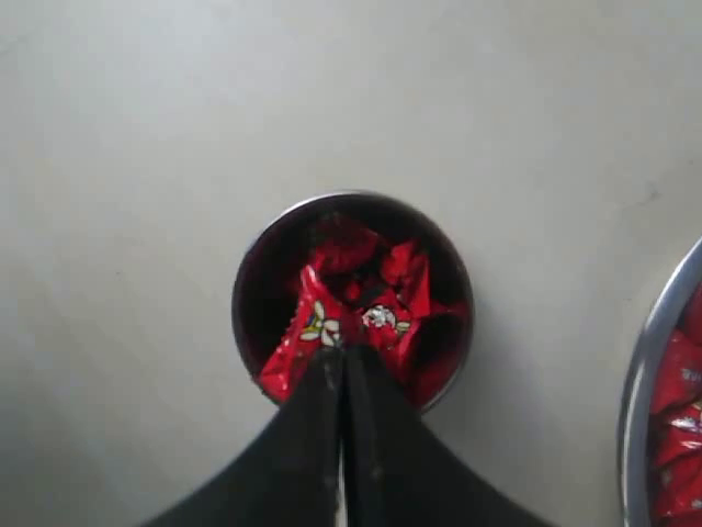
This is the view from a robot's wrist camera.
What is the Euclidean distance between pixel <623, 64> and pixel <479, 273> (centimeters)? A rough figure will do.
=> 10 cm
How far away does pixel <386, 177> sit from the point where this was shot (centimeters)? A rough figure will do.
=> 23 cm
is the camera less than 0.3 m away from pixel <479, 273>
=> Yes
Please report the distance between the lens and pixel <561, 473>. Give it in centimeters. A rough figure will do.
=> 22 cm
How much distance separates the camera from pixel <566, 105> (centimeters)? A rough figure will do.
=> 22 cm
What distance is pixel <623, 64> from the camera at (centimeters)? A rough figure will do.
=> 22 cm
